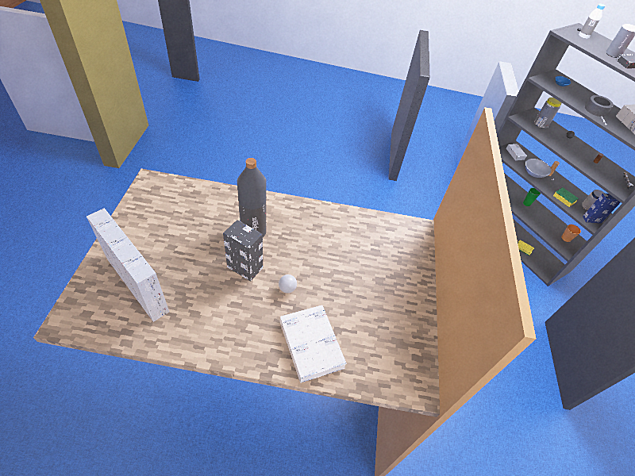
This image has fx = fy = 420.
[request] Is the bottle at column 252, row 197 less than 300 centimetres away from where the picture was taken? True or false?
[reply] true
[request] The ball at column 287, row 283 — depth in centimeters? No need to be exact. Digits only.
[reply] 127
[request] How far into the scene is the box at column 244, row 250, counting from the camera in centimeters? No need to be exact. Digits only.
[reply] 122
